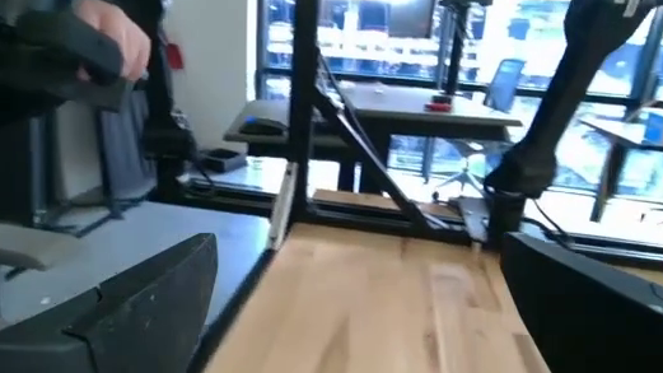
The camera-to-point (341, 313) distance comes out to 502 mm.
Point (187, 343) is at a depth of 89 mm.
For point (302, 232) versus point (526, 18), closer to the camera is point (302, 232).
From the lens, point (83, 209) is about 2969 mm away.
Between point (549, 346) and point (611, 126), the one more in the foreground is point (549, 346).
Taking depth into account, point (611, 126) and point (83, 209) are 3624 mm apart.
